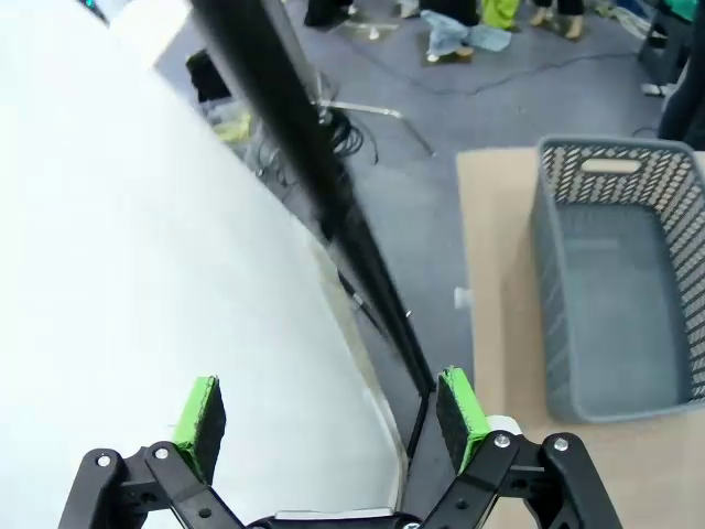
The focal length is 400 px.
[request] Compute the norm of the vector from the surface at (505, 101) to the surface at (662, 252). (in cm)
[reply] approx 153.0 centimeters
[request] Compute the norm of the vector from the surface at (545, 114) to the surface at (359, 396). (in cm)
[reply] approx 149.2 centimeters
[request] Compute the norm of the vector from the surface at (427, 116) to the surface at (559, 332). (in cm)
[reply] approx 162.7 centimeters
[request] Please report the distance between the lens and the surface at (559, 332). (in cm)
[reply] 34.1 centimeters, roughly.
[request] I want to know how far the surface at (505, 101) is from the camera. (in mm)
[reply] Roughly 1684 millimeters from the viewpoint.
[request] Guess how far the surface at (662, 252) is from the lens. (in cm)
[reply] About 41.4 centimeters from the camera.
